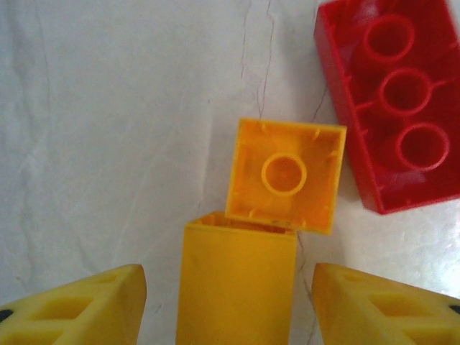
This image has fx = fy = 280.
<question>To get my fingers lined up with the yellow lego at [237, 284], which way and how far do I move sideways? I need it in centimetres.</question>
<answer>0.2 cm right.</answer>
<question>how far away is the yellow lego at [237, 284] from the camera in this shot
I need it in centimetres.</question>
<answer>7.6 cm.</answer>
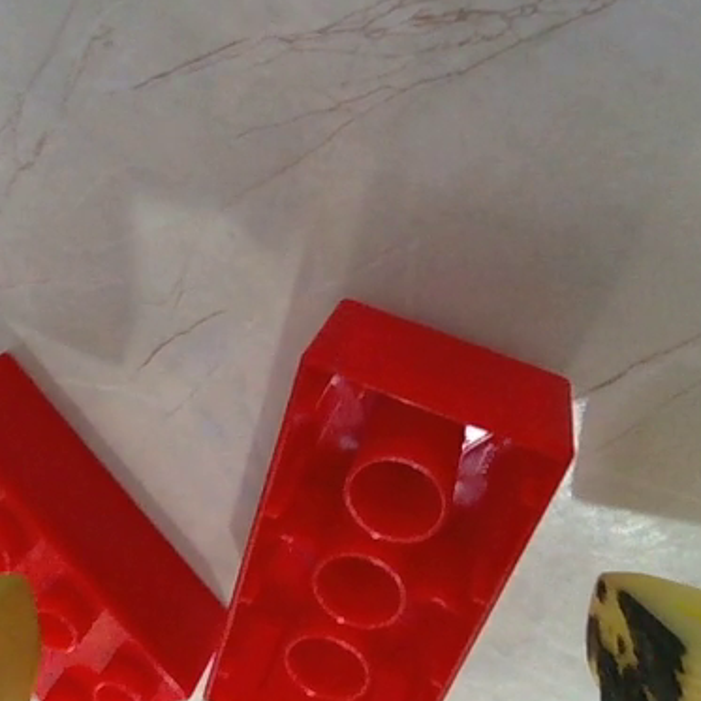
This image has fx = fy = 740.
<question>To get my fingers lined up with the upside-down brick at [403, 566], which way and how far do I move sideways? I need it in centimetres.</question>
<answer>1.2 cm right.</answer>
<question>how far away is the upside-down brick at [403, 566] from the camera in this shot
I need it in centimetres.</question>
<answer>9.3 cm.</answer>
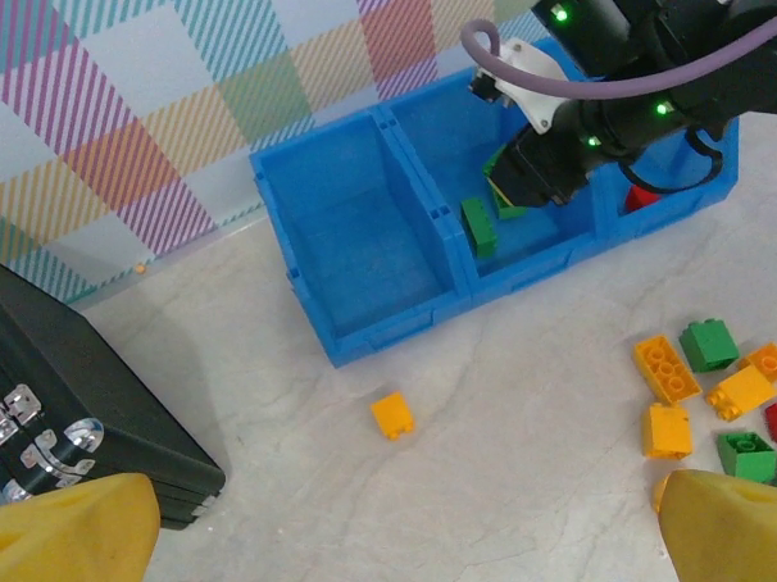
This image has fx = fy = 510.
<question>To get my fingers lined up with the lone orange lego, which way and how far do I move sideways? I need it in centimetres.</question>
<answer>1.0 cm left.</answer>
<question>how far away is the lone orange lego from the camera in this shot
I need it in centimetres.</question>
<answer>48.1 cm.</answer>
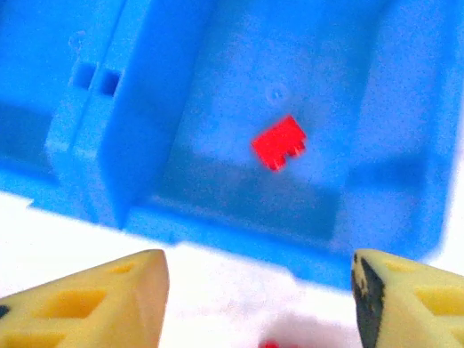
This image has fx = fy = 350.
<question>To get my fingers lined up with the red lego, which way and how far do I move sideways? I need it in centimetres.</question>
<answer>1.3 cm right.</answer>
<question>how far away is the red lego from the camera in this shot
I need it in centimetres.</question>
<answer>22.4 cm.</answer>
